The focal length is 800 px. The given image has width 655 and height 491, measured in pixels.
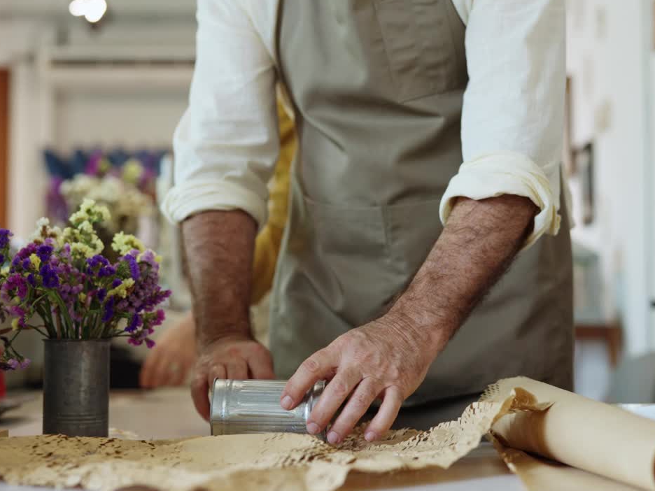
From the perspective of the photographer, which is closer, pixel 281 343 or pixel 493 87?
pixel 493 87

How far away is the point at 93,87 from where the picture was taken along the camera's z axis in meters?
6.91

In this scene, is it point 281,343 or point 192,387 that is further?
point 281,343

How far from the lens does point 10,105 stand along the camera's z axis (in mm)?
7126

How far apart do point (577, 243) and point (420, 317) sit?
361cm

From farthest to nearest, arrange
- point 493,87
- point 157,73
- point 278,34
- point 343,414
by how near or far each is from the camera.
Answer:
point 157,73 > point 278,34 > point 493,87 > point 343,414

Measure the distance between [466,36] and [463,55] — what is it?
57 millimetres

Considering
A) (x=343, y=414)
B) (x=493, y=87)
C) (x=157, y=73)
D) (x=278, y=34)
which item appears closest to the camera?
(x=343, y=414)

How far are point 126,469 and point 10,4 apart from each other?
682 centimetres

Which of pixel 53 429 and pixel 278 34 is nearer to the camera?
pixel 53 429

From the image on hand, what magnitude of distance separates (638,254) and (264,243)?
7.53ft

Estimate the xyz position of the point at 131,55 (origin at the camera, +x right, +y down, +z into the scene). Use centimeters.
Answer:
(-164, -159, 678)

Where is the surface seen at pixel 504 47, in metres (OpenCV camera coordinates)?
(0.22, -0.24, 0.97)

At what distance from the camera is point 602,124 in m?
3.82

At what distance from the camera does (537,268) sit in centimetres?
111

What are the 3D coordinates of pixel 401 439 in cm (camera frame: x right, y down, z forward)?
(7, 19, 78)

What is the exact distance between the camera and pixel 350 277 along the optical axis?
1.16m

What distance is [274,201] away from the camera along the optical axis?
4.73ft

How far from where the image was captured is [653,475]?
0.53m

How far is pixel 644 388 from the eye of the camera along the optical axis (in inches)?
105

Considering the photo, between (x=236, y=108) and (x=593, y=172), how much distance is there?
3225 mm

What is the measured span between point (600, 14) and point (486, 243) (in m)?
3.43

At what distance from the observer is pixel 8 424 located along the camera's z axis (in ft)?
3.43
